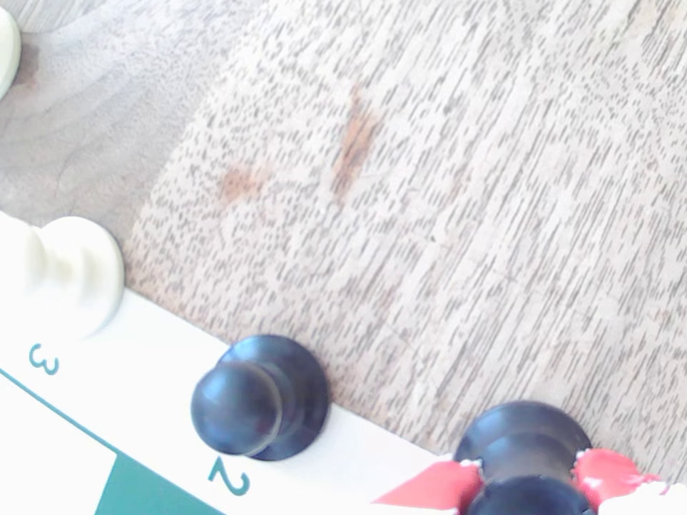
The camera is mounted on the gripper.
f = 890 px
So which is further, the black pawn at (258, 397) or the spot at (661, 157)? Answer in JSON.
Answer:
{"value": "spot at (661, 157)"}
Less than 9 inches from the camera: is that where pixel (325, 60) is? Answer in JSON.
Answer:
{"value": true}
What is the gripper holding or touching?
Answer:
The gripper's pink-and-white tips are around a black chess piece.
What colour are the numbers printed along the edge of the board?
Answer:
Teal green
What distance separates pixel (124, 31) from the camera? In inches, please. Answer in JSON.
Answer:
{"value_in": 5.6}
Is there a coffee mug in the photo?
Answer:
No, there is no coffee mug in view.
